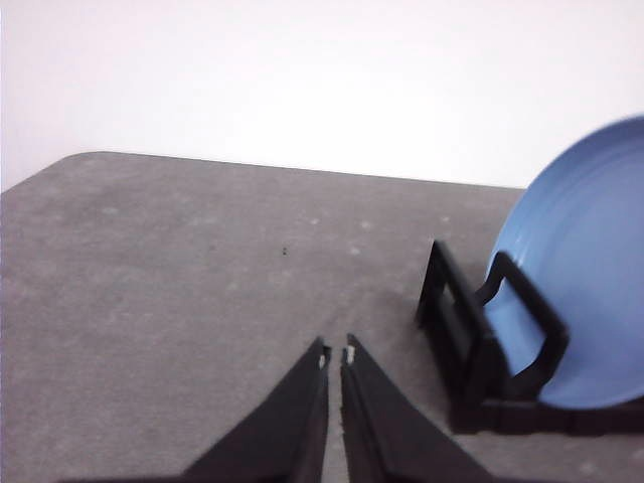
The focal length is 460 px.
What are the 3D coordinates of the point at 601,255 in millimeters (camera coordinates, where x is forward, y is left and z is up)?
(327, -189, -10)

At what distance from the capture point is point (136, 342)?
1.114 ft

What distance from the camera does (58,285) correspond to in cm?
39.3

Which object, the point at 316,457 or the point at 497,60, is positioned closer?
the point at 316,457

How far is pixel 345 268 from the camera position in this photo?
469mm

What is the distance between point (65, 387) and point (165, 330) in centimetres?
7.7

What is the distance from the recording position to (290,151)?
0.72m

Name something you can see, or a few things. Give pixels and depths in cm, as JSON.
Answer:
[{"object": "blue plate", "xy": [584, 293], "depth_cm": 32.8}]

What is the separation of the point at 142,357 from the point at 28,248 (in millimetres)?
209

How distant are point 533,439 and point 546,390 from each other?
3.3cm

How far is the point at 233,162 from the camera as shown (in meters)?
0.73

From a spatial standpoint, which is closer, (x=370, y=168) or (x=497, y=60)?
(x=497, y=60)

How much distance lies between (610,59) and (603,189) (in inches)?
16.93

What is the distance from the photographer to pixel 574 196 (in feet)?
1.21

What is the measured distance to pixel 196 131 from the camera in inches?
27.81

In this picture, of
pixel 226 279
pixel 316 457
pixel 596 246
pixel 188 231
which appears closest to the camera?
pixel 316 457

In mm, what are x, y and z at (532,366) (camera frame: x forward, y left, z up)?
(296, -128, -81)

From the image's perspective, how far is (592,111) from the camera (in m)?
0.69
